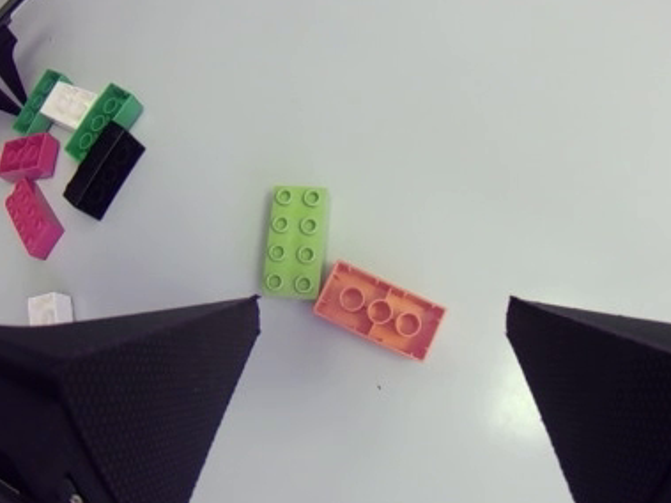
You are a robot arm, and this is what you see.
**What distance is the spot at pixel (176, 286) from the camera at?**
9.5 in

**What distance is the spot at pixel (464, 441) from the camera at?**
8.1 in

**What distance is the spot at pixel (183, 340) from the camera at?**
3.1 in

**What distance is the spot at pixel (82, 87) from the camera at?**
11.3 in

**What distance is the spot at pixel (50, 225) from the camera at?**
9.6 in

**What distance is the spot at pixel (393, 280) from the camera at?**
9.0 in

